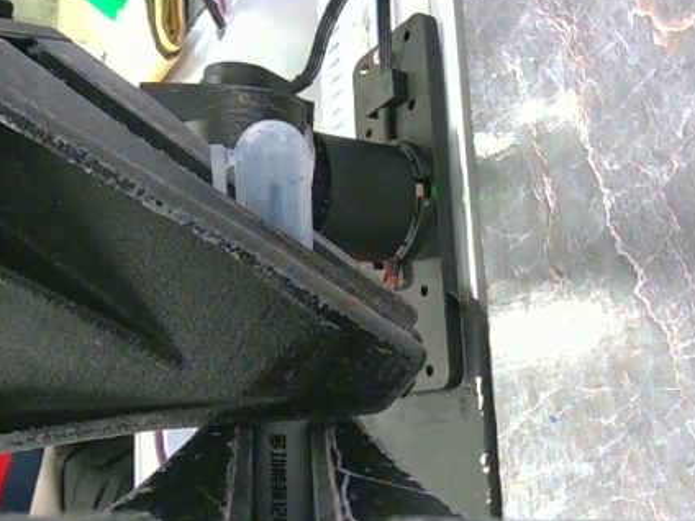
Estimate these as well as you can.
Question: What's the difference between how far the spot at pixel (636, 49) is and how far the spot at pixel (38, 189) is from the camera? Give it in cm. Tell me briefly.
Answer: Around 18.4 cm deeper.

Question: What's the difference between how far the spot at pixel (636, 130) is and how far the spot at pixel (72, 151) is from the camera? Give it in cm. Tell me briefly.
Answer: Around 18.6 cm deeper.

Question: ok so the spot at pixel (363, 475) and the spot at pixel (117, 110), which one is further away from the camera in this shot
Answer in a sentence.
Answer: I'd go with the spot at pixel (117, 110).

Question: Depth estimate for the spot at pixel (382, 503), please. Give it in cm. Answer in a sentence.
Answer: I'd say 8.0 cm.

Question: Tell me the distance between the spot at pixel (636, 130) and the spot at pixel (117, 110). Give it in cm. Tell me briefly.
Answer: Looks like 22.0 cm.

